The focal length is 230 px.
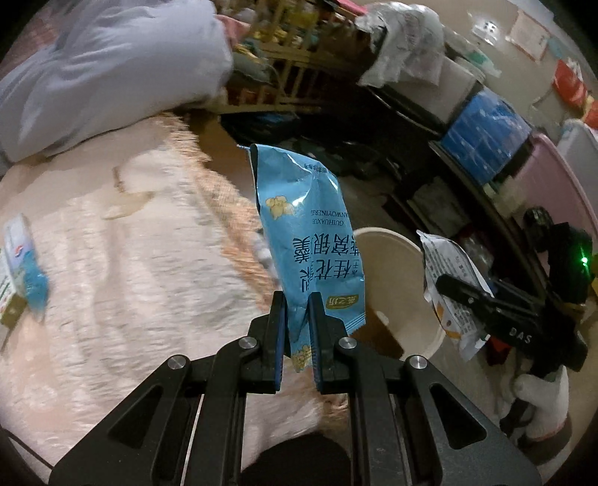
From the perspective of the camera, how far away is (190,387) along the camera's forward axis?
0.192 ft

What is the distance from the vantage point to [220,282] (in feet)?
0.620

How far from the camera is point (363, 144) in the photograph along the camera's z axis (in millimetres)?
1270

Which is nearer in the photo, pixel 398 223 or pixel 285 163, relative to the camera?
pixel 285 163

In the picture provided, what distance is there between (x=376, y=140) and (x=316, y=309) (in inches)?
54.79

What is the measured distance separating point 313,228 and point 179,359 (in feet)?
0.254

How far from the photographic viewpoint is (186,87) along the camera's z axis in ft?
0.820

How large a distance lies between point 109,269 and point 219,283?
117 mm

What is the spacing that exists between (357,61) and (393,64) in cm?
34.3

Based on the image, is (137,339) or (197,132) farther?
(197,132)

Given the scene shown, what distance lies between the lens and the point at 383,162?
1.247 m

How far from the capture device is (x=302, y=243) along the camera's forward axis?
0.102 metres

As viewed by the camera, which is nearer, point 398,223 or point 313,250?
point 313,250

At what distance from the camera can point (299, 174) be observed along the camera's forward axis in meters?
0.100

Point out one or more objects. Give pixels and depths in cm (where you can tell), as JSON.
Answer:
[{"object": "blue snack packet", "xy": [310, 239], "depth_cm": 10.5}, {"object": "carton", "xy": [9, 306]}, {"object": "bed", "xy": [123, 262], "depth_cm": 17.5}]

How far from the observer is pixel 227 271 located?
19.5 cm

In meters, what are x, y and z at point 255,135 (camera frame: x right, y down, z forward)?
(-0.194, -0.522, 1.017)

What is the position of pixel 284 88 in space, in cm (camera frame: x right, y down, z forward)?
(-5.5, -72.4, 89.9)
